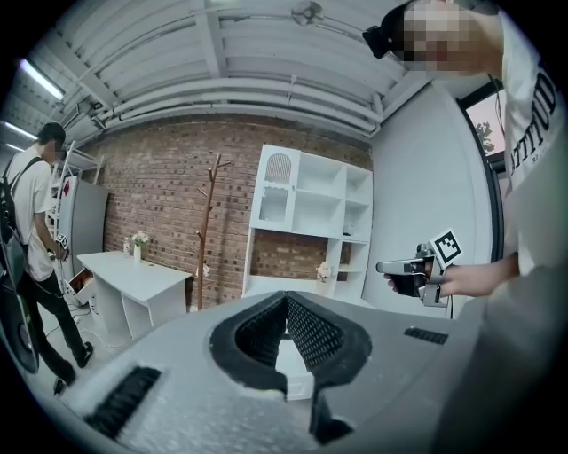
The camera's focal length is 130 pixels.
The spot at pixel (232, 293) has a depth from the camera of 47 in.
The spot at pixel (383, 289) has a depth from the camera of 45 in.
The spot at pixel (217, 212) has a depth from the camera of 47 in.
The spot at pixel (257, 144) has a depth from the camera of 49 in.
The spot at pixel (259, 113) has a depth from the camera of 49 in.
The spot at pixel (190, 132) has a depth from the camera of 45 in.
